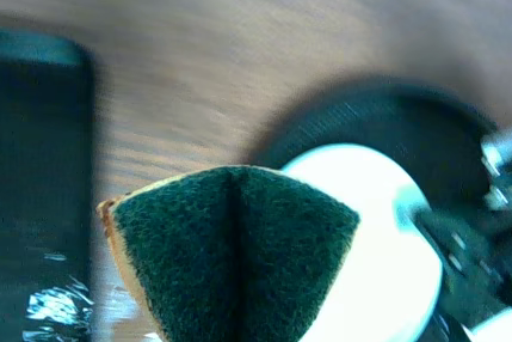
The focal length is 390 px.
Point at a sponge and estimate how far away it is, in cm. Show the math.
Position in the image: (230, 238)
Edges: (155, 322), (290, 178)
Size in the image = √((290 − 155)² + (322 − 178)²) = 197 px
Actual size ≈ 3.9 cm
Distance = focal length × actual size / size in the image = 390 × 3.9 / 197 = 7.7 cm
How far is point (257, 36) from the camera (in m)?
0.32
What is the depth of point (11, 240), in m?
0.26
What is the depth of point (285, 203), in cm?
7.9
